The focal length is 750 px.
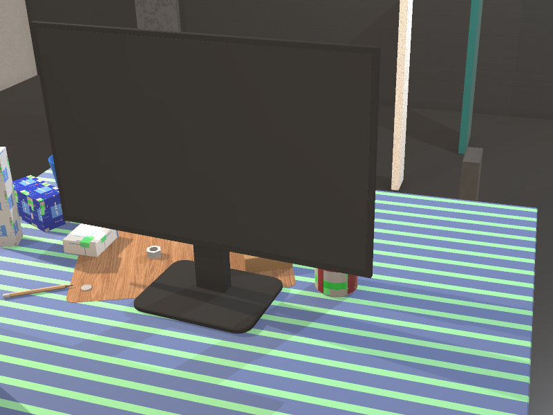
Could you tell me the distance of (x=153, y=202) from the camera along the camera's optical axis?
124.7cm

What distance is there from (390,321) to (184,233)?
0.369 meters

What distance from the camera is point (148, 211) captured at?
4.131 ft

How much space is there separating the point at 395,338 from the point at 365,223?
0.656 ft

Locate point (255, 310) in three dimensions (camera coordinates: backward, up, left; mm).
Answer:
(-1230, -170, 35)

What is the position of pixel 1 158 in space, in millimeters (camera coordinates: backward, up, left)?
(-1402, 93, 515)

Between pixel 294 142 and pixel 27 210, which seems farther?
pixel 27 210

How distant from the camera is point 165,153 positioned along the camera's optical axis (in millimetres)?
1196

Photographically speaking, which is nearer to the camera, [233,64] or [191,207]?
[233,64]

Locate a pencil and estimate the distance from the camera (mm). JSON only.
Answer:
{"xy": [35, 290], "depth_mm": 1311}

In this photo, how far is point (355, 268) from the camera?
114.4 centimetres

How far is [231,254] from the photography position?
55.92 inches

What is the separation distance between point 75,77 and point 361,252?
1.759 ft

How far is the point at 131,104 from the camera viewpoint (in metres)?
1.181

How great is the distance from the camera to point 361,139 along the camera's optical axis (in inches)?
41.36

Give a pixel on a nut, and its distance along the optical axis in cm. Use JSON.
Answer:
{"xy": [153, 252], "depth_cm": 141.0}

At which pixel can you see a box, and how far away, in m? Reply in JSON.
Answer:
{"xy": [88, 240], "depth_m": 1.425}

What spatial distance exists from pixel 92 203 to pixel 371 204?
0.504 m

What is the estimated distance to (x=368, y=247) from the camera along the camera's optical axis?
112.0cm

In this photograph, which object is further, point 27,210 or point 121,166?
point 27,210
